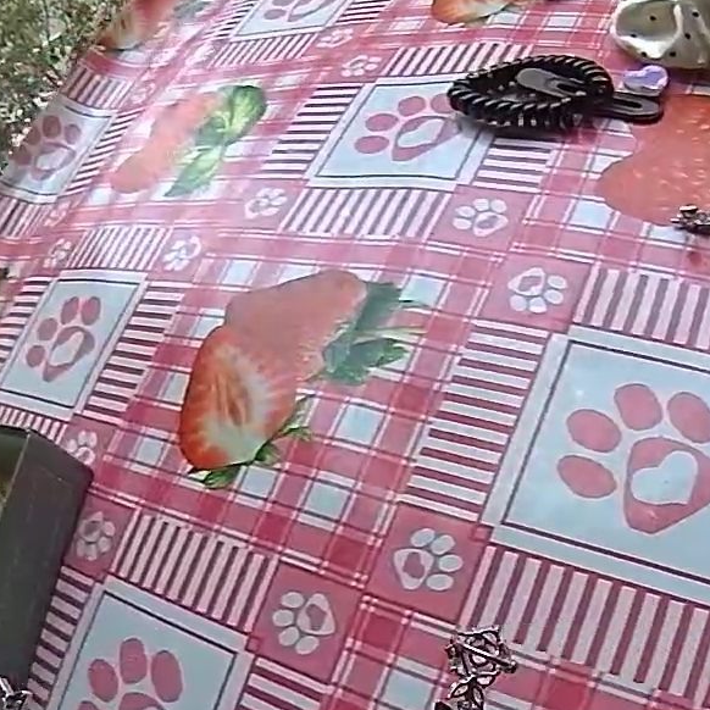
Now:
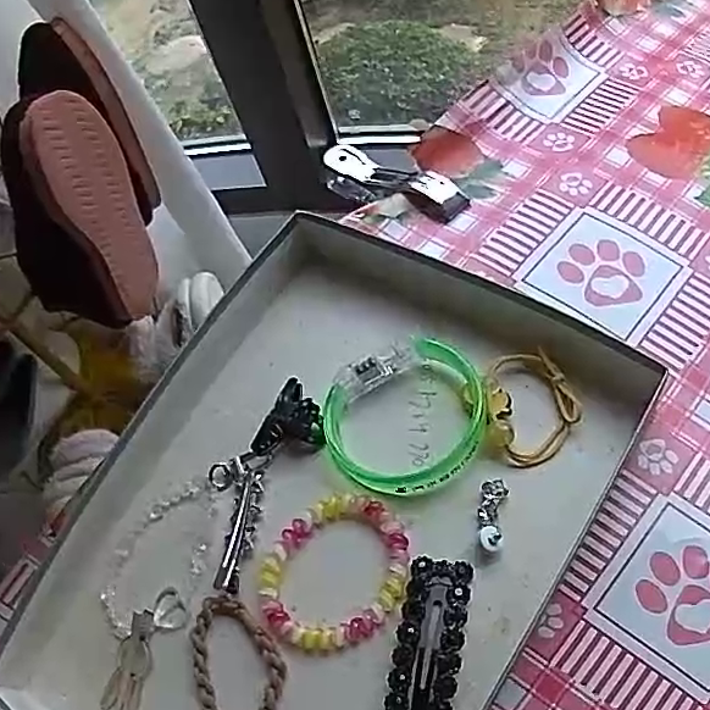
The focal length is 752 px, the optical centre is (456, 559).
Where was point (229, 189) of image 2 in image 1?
hidden
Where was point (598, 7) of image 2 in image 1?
[106, 50]
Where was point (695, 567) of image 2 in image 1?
[134, 668]
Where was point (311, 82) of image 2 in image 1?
hidden
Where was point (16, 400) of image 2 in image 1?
out of view
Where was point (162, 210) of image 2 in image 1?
out of view
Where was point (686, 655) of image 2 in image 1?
out of view
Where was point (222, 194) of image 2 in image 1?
hidden
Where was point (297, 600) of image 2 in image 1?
out of view
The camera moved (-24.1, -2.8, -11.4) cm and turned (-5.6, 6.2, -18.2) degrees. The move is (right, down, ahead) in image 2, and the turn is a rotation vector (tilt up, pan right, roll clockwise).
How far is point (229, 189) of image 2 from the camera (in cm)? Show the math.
Match in image 1: hidden, so can't triangulate
Depth ≈ 87.9 cm
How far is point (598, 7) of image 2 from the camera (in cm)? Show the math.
Match in image 1: (106, 50)
Lens distortion: too large to triangulate
Depth ≈ 42.0 cm
